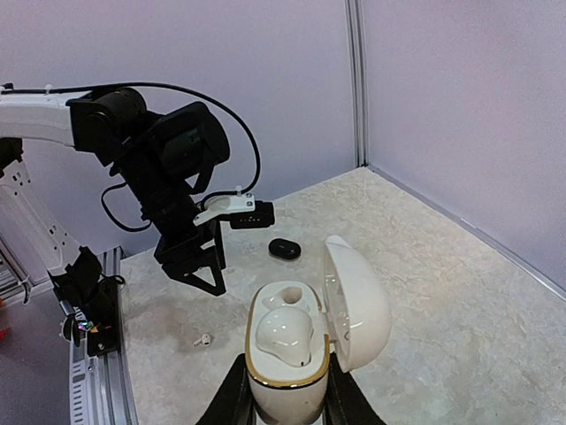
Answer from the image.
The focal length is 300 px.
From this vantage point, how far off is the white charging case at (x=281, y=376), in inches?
~2.6 in
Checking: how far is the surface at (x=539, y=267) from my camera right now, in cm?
~44.2 cm
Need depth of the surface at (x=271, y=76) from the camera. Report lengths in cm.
~66.4 cm
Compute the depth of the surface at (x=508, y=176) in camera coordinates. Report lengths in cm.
~46.5 cm
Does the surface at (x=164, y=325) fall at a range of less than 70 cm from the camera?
yes
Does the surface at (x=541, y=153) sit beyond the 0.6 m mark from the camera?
no
